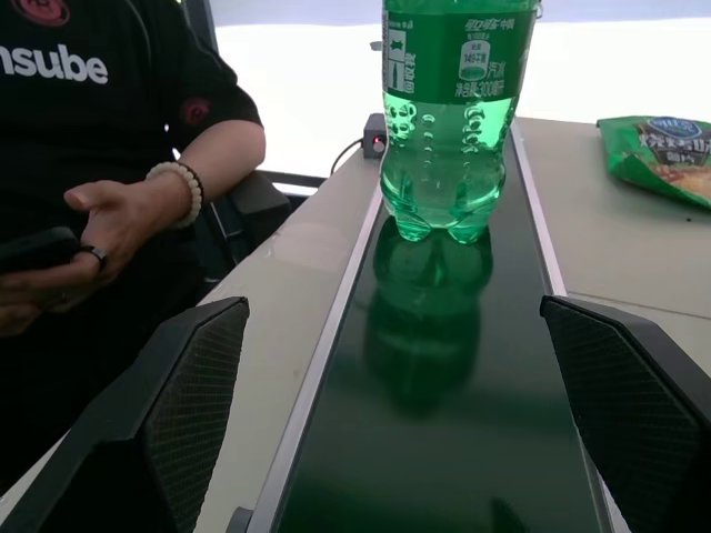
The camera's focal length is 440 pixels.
Query: Which has the larger depth value, the point at x=197, y=491 or the point at x=261, y=147?
Result: point at x=261, y=147
Query: How far is the point at x=219, y=71 from me, looking through this camera, in mm? Digits only.
Result: 618
Query: Which lies at a shorter distance from the camera: the point at x=99, y=247 or the point at x=484, y=290?
Result: point at x=484, y=290
Query: depth of the point at x=206, y=74
I need it in mm. Digits only.
Result: 601
Query: Say the depth of the point at x=571, y=366. I need it in mm. Digits only.
Result: 90
